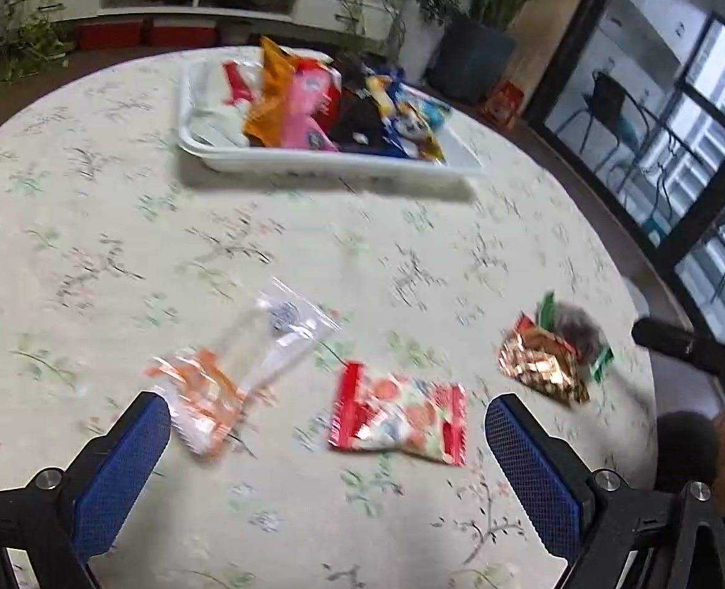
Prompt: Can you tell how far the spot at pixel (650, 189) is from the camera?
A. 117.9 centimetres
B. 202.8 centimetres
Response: B. 202.8 centimetres

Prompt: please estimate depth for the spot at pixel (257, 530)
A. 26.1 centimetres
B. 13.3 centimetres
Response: B. 13.3 centimetres

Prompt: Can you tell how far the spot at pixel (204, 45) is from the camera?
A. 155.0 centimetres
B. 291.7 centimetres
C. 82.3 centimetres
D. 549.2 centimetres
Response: A. 155.0 centimetres

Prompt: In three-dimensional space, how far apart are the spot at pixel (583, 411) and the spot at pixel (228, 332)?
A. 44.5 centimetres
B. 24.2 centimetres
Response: B. 24.2 centimetres

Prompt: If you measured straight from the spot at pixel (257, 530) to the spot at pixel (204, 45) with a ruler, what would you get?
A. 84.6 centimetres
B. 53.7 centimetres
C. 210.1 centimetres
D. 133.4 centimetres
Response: C. 210.1 centimetres

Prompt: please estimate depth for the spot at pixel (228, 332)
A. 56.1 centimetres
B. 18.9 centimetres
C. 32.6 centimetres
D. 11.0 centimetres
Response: B. 18.9 centimetres

